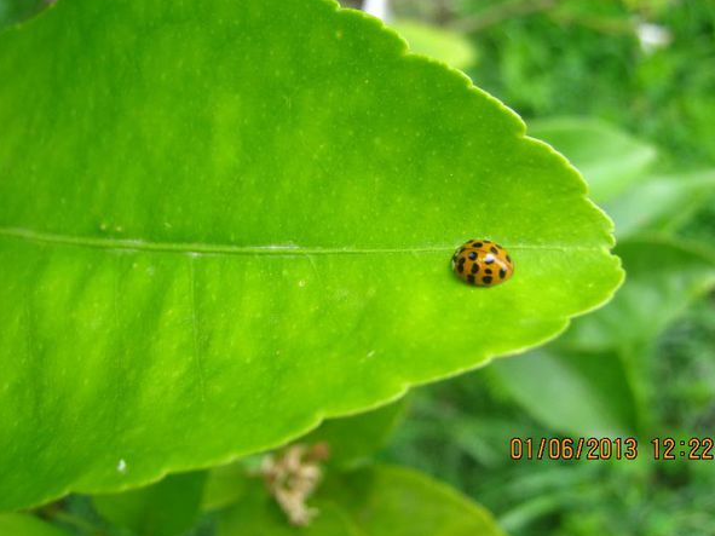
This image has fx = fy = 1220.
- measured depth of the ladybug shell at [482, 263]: 5 in
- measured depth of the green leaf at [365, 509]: 7 in
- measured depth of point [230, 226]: 5 in
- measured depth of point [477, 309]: 5 in
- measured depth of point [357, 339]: 5 in
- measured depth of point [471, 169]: 5 in
